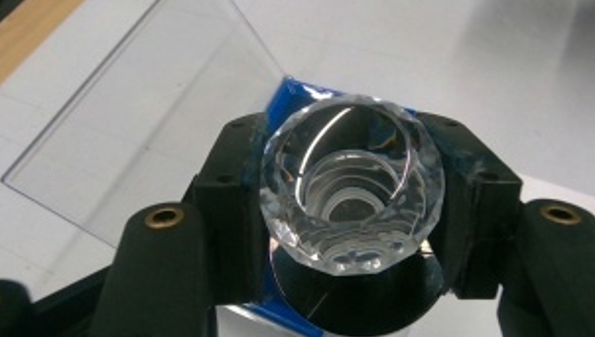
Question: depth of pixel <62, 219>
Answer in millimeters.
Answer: About 262 millimeters.

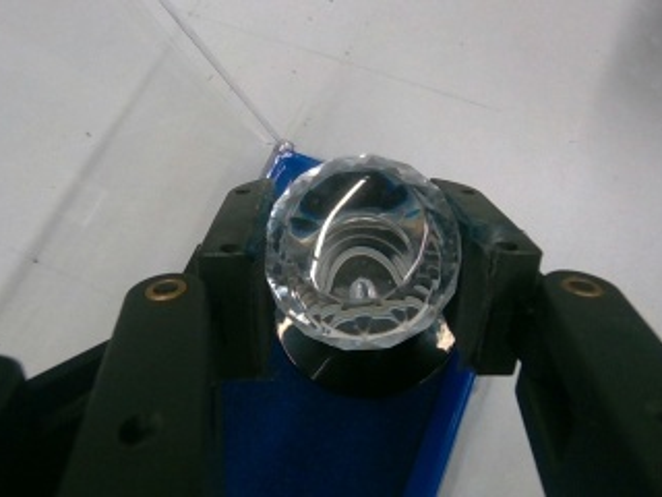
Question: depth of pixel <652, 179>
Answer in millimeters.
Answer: About 157 millimeters.

